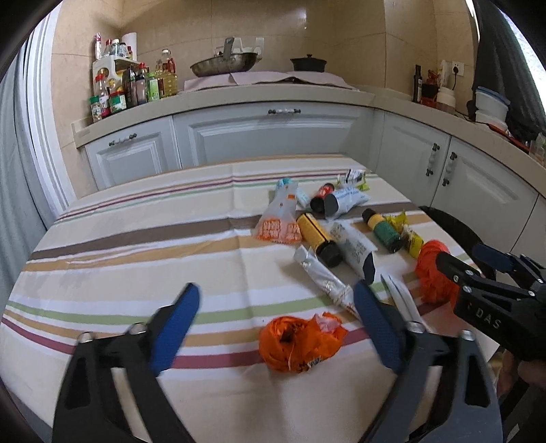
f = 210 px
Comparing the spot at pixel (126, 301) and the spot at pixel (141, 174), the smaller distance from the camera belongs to the spot at pixel (126, 301).
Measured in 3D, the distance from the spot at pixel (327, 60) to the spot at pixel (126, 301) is one thousand five hundred three millimetres.
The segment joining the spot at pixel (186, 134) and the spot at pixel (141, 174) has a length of two hundred twenty-eight millimetres.
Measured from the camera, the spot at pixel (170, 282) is one hundred ninety millimetres away.
